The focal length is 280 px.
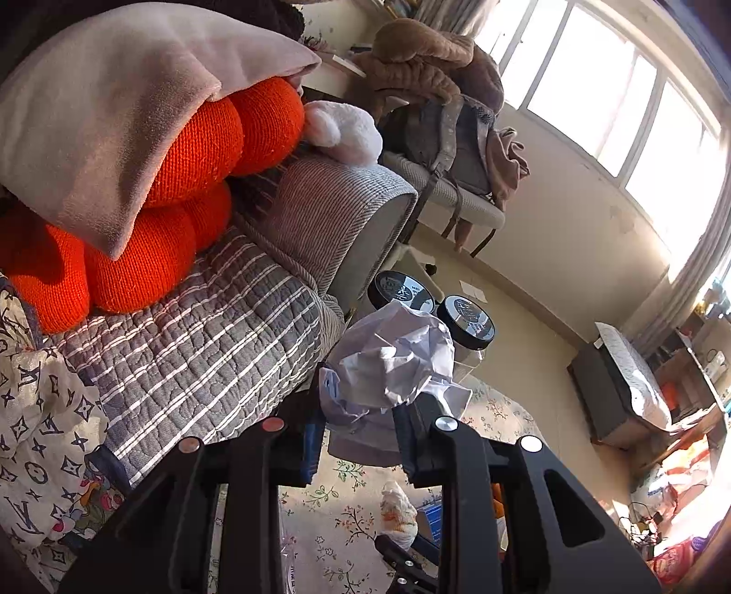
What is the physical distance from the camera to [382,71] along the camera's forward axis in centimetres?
67.1

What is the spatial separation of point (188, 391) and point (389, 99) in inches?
37.32

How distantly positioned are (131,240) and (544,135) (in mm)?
1849

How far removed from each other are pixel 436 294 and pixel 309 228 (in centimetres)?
90.1

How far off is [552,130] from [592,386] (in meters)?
1.441

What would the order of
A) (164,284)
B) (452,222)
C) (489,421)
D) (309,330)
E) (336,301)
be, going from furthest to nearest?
1. (452,222)
2. (489,421)
3. (336,301)
4. (309,330)
5. (164,284)

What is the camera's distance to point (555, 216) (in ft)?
4.439

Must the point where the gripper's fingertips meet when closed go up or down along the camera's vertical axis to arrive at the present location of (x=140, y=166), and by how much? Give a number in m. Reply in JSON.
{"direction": "up", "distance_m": 0.105}

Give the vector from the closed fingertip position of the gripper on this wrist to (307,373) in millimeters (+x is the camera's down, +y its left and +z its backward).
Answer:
(58, 69, -231)

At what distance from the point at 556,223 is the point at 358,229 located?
5.459 feet

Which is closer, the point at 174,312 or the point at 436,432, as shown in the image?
the point at 436,432

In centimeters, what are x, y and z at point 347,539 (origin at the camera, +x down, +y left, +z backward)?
(26.8, 1.4, -23.5)

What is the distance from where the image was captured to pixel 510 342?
123.7cm

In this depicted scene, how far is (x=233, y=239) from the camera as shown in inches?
12.16

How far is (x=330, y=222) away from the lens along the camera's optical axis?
11.75 inches

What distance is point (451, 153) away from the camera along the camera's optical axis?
2.645 ft

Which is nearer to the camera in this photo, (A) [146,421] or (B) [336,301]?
(A) [146,421]

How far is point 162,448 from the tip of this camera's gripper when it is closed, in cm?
16.9

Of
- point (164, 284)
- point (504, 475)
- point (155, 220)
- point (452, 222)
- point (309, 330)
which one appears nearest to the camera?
point (504, 475)

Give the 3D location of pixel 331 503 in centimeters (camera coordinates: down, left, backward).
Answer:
(23.3, 3.3, -26.6)

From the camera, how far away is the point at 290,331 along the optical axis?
29.5 centimetres

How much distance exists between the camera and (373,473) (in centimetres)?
31.5

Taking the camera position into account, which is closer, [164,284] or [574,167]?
[164,284]

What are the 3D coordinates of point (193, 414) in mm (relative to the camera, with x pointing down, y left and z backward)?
(90, 134, -186)

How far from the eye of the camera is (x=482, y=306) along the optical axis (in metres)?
1.395

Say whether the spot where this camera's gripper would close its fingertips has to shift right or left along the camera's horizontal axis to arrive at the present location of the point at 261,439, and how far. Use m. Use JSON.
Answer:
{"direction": "left", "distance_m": 0.027}
